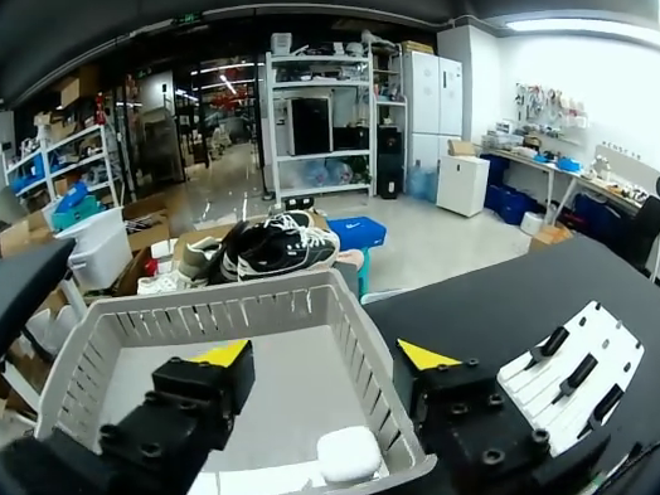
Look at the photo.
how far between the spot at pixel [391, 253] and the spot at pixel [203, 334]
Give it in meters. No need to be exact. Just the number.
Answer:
1.8
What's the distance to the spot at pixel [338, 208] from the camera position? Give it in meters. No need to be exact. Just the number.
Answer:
2.9
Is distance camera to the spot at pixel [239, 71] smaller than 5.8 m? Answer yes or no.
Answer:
yes
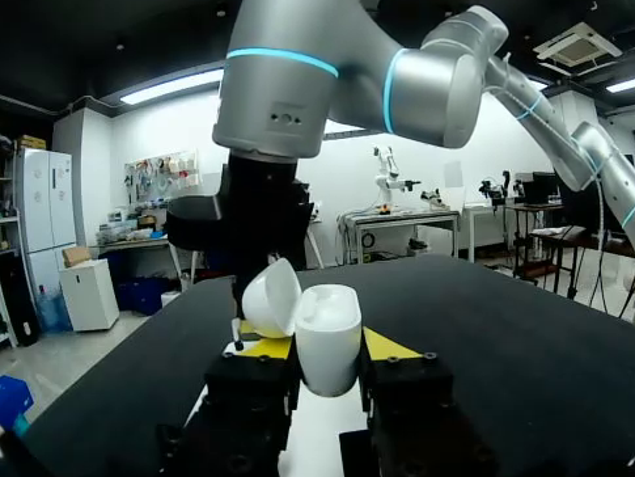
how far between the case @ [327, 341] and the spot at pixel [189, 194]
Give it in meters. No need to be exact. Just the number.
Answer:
3.3
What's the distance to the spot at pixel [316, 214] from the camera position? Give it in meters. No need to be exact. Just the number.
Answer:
3.0
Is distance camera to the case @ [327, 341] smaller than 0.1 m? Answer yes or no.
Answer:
yes
